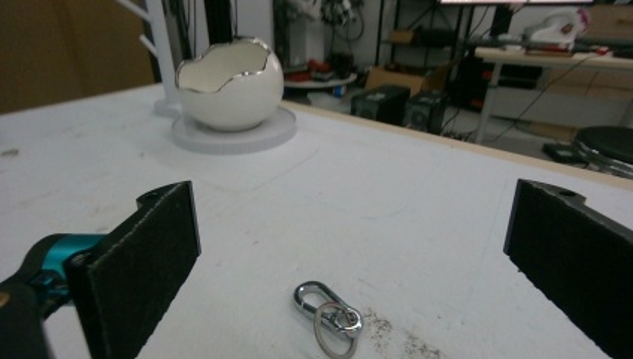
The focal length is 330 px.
Measure the width of the white eggshell-shaped bowl at (229, 83) from the image. No need to be exact. Reply in plain English.
Close to 122 mm.
In three-dimensional space, how far apart are the white eggshell-shaped bowl at (229, 83) and the small metal carabiner at (350, 329)? No need to be exact. Reply in plain English.
Somewhere around 283 mm.
Could you check which is nearer to the camera, the small metal carabiner at (350, 329) or the white eggshell-shaped bowl at (229, 83)? Reply in plain English.
The small metal carabiner is closest.
